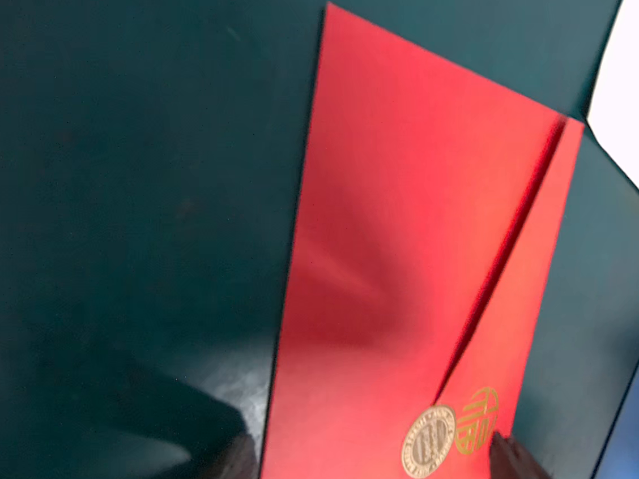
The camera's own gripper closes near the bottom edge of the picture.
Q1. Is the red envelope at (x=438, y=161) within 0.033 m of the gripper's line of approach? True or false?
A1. false

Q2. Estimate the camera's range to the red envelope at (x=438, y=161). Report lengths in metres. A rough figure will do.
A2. The range from the camera to the red envelope at (x=438, y=161) is 0.11 m.

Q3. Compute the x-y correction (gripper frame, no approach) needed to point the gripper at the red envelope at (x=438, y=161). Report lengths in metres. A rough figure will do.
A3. The alignment correction needed for the red envelope at (x=438, y=161) in the gripper's own frame is 0.02 m to the right and 0.06 m up.

